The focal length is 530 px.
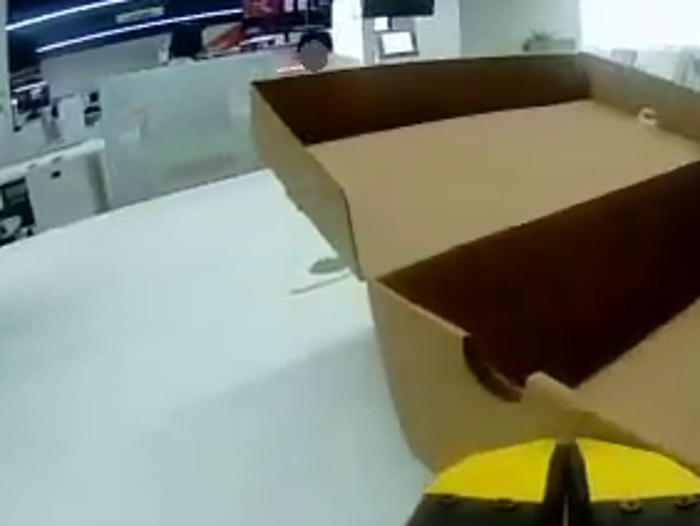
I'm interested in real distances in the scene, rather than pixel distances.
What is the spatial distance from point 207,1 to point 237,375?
625.3cm

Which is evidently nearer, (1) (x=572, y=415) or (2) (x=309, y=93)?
(1) (x=572, y=415)

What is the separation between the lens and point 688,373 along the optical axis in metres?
0.23

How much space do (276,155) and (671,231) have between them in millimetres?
243

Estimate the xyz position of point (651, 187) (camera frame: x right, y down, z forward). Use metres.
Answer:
(0.175, -0.044, 0.267)

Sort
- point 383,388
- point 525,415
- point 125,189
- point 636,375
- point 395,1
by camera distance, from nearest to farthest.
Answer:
point 525,415 → point 636,375 → point 383,388 → point 125,189 → point 395,1

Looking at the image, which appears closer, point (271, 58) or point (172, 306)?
point (172, 306)

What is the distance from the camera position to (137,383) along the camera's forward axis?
1.125ft

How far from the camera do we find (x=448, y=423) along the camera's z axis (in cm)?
17.8

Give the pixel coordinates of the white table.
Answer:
(98, 430)

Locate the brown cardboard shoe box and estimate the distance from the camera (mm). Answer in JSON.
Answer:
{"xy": [649, 336], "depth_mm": 268}

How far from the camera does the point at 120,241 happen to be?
0.71 metres

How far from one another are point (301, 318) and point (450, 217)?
194mm

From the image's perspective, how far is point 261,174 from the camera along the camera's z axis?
1.00 meters

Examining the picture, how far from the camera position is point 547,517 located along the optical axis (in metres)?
0.08

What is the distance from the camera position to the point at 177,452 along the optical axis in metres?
0.27

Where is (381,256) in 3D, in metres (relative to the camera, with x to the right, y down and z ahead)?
(0.012, -0.002, 0.204)

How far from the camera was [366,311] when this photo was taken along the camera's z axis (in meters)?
0.39

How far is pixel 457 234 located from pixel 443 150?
0.314ft
